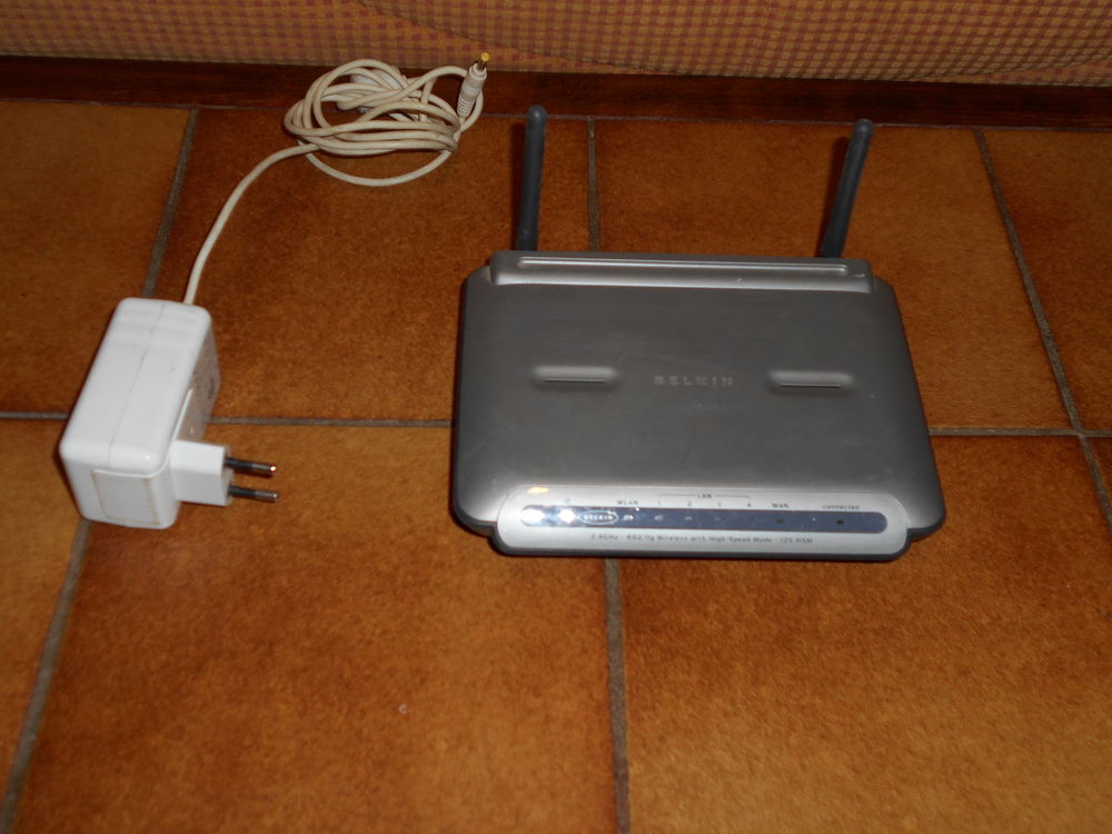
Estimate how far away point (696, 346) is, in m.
0.442
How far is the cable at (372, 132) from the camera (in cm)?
57.9
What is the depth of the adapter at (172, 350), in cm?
55.0
